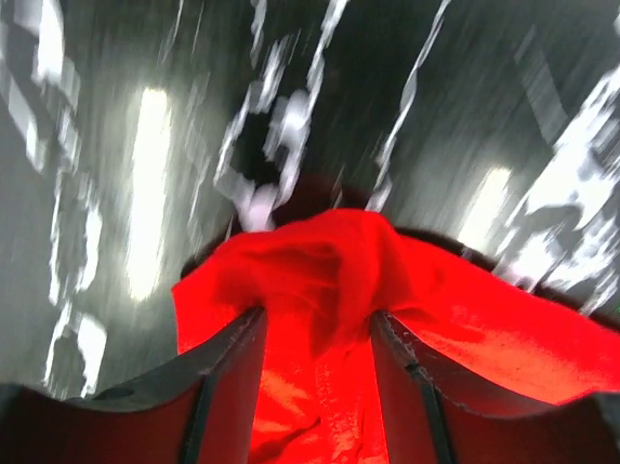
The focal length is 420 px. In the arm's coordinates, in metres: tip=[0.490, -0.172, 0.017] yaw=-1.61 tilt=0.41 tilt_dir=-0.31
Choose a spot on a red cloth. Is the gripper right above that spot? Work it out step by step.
Red cloth: pixel (328, 269)
Going straight down, the gripper lands at: (316, 318)
Offset right in the image ≈ 0.003 m
Offset up in the image ≈ 0.020 m
Image right, in the arm's axes = (cos(yaw), sin(yaw)) = (cos(-1.61), sin(-1.61)) = (-0.039, -0.999)
Image up, in the arm's axes = (-sin(yaw), cos(yaw)) = (0.999, -0.039)
Move = offset right × image right + offset up × image up = 0.003 × (-0.039, -0.999) + 0.020 × (0.999, -0.039) = (0.020, -0.004) m
Target = tip + move = (0.490, -0.172) + (0.020, -0.004) = (0.510, -0.176) m
Length of the move = √(0.020² + (-0.004)²) = 0.02040 m
Lined up (within 0.02 m)? 0.02040 ≥ 0.02, so no
